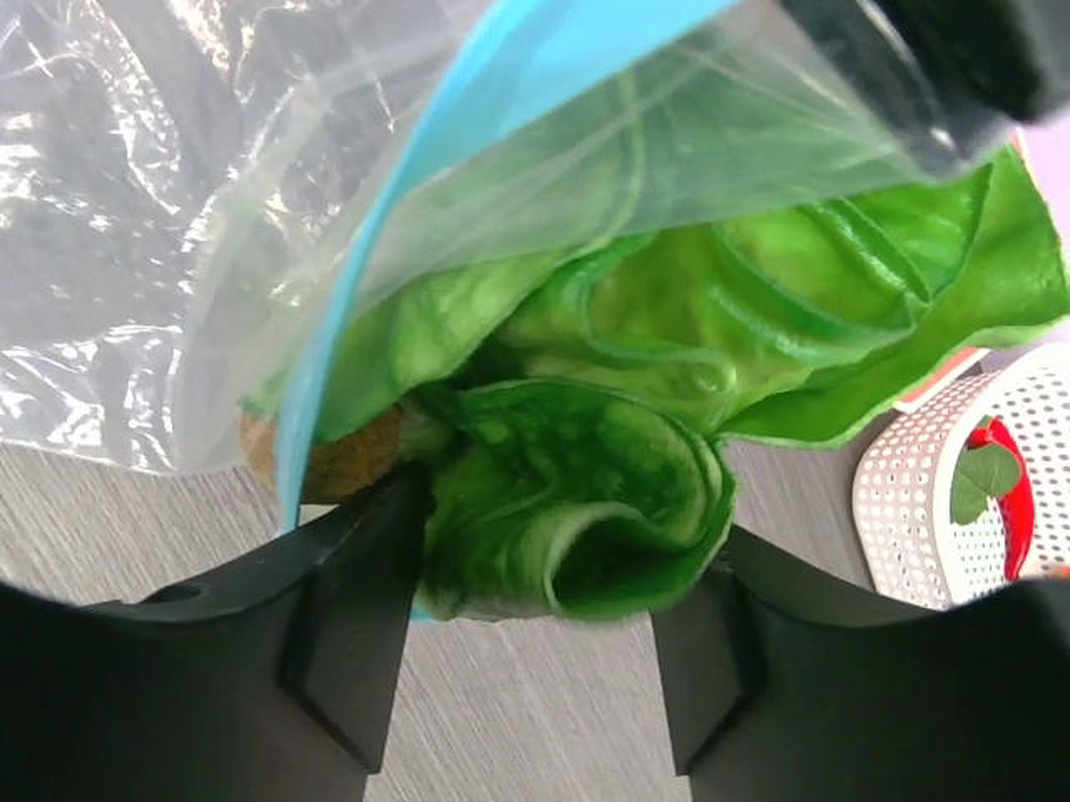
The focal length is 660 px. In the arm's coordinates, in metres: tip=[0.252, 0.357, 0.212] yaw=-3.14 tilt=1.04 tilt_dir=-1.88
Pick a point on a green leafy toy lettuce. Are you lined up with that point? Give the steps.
Green leafy toy lettuce: at (585, 485)
Spot straight below the gripper: (348, 465)
Gap right in the picture ≈ -0.014 m (as if seen from straight overhead; perspective puts the point's pixel right of the landing spot)
Gap up in the picture ≈ 0.000 m
Picture right, in the arm's axes = (cos(yaw), sin(yaw)) = (cos(-3.14), sin(-3.14)) = (-1.000, -0.002)
Picture up, in the arm's axes = (-sin(yaw), cos(yaw)) = (0.002, -1.000)
Move = gap right * picture right + gap up * picture up = -0.014 * (-1.000, -0.002) + 0.000 * (0.002, -1.000) = (0.014, 0.000) m
Goal = tip + move = (0.252, 0.357) + (0.014, 0.000) = (0.266, 0.357) m
Length of the move = sqrt(0.014^2 + 0.000^2) = 0.014 m
Lined up (within 0.02 m)? 0.014 < 0.02, so yes
